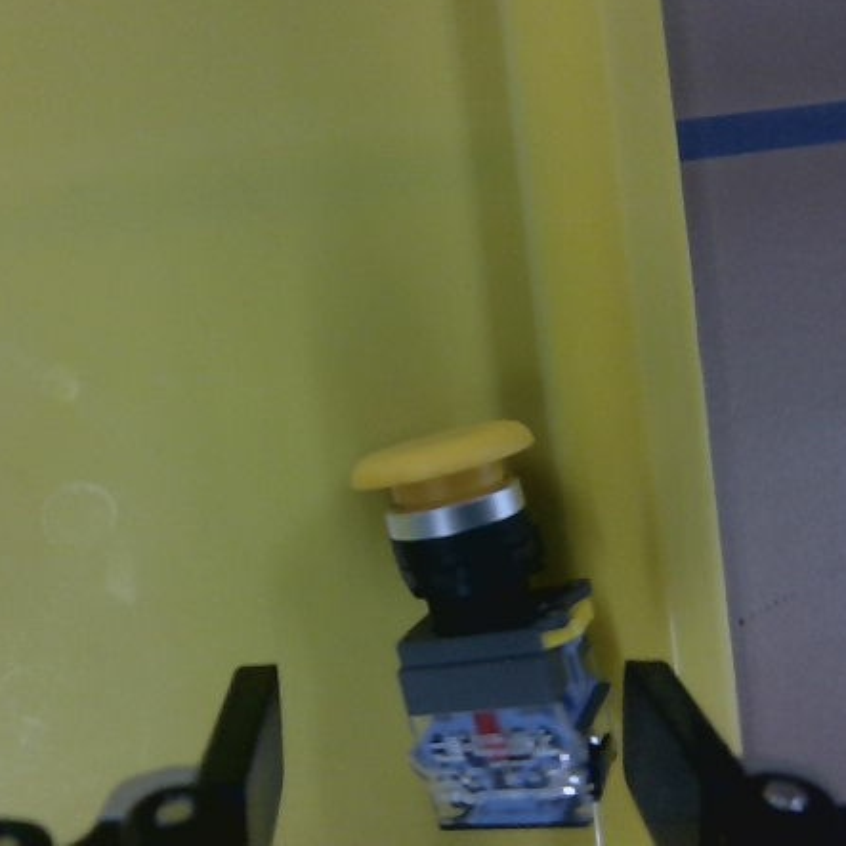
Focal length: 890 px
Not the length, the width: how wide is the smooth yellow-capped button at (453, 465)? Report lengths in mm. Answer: 15
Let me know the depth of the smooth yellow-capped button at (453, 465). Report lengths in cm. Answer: 17.9
